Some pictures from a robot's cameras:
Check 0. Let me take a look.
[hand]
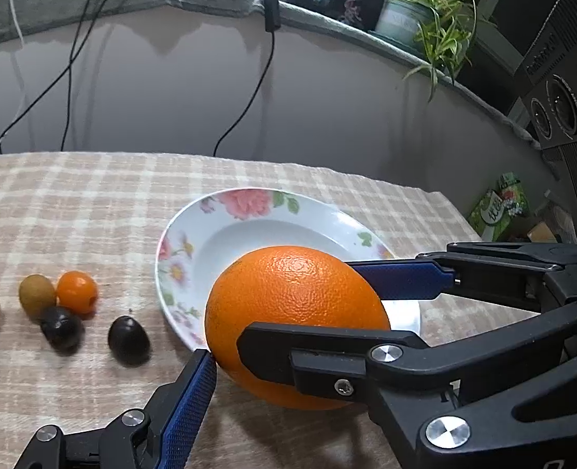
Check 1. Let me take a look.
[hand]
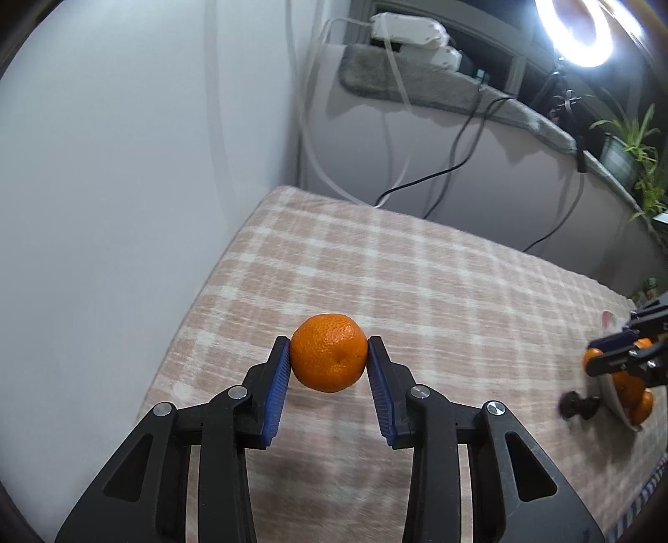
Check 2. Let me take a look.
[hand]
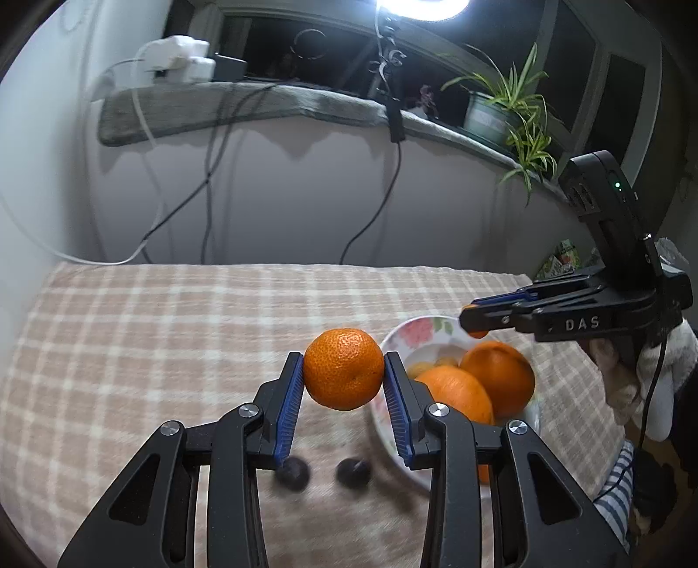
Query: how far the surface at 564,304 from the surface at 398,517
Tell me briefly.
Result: Just about 17.8 cm.
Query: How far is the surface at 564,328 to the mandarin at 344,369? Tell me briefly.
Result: Roughly 11.8 cm.
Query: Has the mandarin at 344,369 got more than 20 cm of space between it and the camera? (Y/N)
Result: N
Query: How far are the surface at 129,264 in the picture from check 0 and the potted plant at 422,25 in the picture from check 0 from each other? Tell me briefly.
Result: Close to 47.3 cm.
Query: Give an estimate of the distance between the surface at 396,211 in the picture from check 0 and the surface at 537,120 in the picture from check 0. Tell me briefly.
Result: I'd say 29.9 cm.
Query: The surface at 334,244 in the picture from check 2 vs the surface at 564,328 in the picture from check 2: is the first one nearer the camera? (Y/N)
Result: N
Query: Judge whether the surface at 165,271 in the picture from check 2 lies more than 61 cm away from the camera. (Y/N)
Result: N
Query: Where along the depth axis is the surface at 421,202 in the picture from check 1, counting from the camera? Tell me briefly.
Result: Close to 43.1 cm.
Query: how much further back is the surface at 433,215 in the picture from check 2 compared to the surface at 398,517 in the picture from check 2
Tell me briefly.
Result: Estimated 36.4 cm.
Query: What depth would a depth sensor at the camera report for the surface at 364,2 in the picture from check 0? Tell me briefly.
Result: Looks like 96.3 cm.
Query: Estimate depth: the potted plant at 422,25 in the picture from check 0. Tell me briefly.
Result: 36.1 cm or so.
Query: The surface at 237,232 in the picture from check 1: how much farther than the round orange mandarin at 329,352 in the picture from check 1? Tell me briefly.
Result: 12.2 cm behind.
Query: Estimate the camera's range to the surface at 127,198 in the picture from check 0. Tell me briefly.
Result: 25.3 cm, roughly.
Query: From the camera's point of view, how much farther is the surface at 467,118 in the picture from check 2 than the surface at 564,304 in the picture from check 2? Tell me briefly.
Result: 36.6 cm behind.
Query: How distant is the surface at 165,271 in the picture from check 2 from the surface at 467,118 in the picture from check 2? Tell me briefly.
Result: Just about 65.5 cm.
